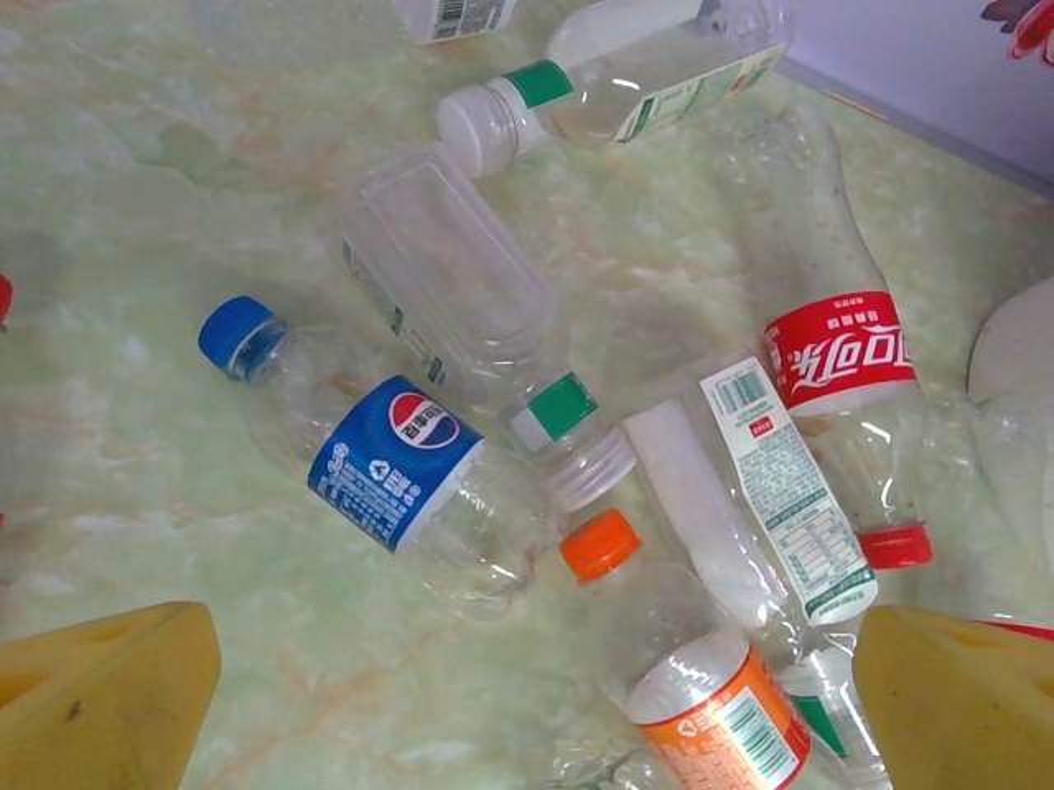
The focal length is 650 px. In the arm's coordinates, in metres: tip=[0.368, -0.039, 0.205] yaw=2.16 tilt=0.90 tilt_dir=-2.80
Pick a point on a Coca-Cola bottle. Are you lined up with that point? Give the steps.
Coca-Cola bottle: at (840, 361)
Going straight down, the gripper lands at: (398, 614)
Gap right in the picture: about 0.188 m
Gap up in the picture: about 0.115 m
Picture right, in the arm's axes = (cos(yaw), sin(yaw)) = (cos(2.16), sin(2.16)) = (-0.556, 0.831)
Picture up, in the arm's axes = (-sin(yaw), cos(yaw)) = (-0.831, -0.556)
Move = gap right * picture right + gap up * picture up = 0.188 * (-0.556, 0.831) + 0.115 * (-0.831, -0.556) = (-0.200, 0.092) m
Target = tip + move = (0.368, -0.039) + (-0.200, 0.092) = (0.168, 0.053) m
Length of the move = sqrt((-0.200)^2 + 0.092^2) = 0.220 m
Lined up (within 0.02 m)? 0.220 >= 0.02, so no
